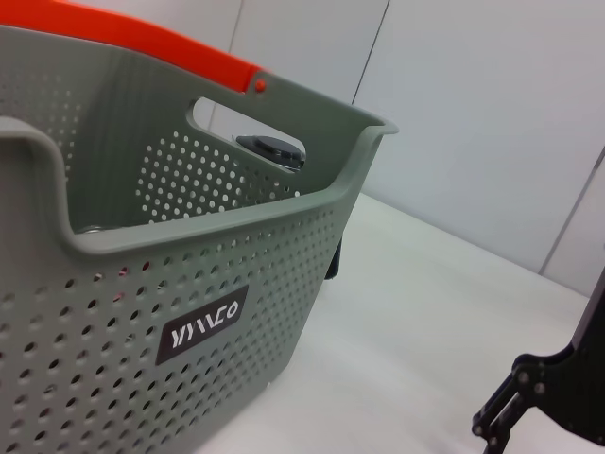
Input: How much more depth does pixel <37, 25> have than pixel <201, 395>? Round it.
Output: 0.12 meters
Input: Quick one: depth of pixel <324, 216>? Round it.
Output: 0.32 meters
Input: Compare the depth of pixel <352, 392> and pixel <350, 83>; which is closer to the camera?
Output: pixel <352, 392>
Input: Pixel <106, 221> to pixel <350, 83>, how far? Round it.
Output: 0.57 meters
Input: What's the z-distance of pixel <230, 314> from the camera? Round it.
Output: 0.27 meters
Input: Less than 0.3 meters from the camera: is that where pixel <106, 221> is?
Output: no
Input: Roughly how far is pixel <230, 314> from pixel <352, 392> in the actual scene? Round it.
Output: 0.18 meters
